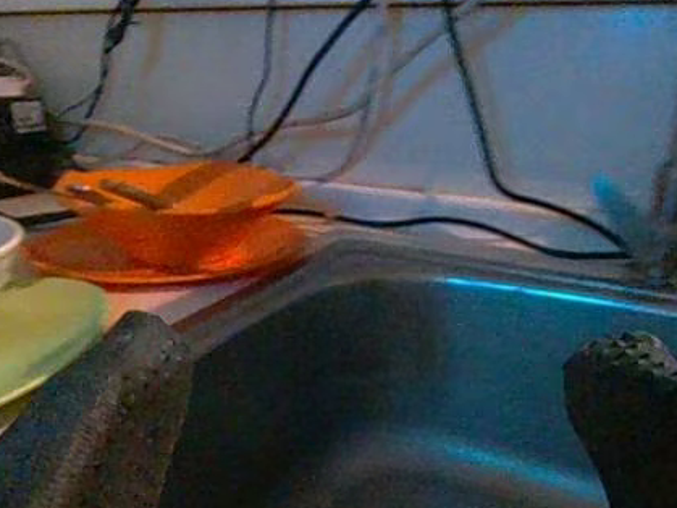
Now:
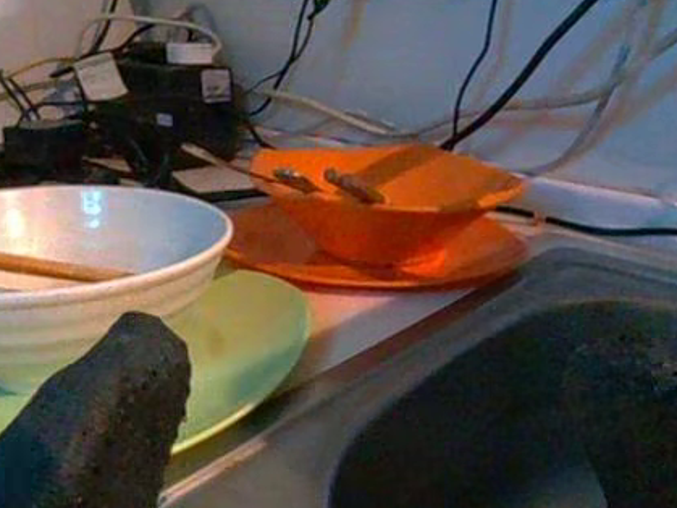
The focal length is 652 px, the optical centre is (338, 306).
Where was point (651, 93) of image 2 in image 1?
[401, 106]
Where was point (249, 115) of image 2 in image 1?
[65, 144]
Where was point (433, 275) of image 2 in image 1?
[225, 269]
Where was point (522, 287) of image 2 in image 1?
[303, 273]
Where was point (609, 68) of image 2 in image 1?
[367, 87]
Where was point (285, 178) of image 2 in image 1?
[78, 193]
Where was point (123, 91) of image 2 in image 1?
out of view
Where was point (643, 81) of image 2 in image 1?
[394, 97]
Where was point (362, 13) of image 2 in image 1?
[160, 46]
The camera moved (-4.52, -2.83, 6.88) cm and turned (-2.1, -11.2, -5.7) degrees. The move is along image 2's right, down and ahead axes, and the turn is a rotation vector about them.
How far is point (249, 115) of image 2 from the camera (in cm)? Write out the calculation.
Same point in image 1: (65, 144)
Lens distortion: small
Corrected for the turn = (65, 144) rotated by (2.1, 11.2, 5.7) degrees = (220, 109)
Disparity in x = 220 - 249 = -29 px
Pixels from centre = 220 - 338 = -118 px
Depth = (focal length * move right - pixels from centre * move ahead) / disparity = (652 * (-4.52) - (-118) * 6.88) / (-29) = (-2947.04 - (-811.84)) / (-29) = -2135.2 / (-29) = 73.6 cm
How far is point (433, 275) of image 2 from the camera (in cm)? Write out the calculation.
Same point in image 1: (225, 269)
Lens distortion: small
Corrected for the turn = (225, 269) rotated by (2.1, 11.2, 5.7) degrees = (359, 241)
Disparity in x = 359 - 433 = -74 px
Pixels from centre = 359 - 338 = 21 px
Depth = (focal length * move right - pixels from centre * move ahead) / disparity = (652 * (-4.52) - 21 * 6.88) / (-74) = (-2947.04 - 144.48) / (-74) = -3091.52 / (-74) = 41.8 cm
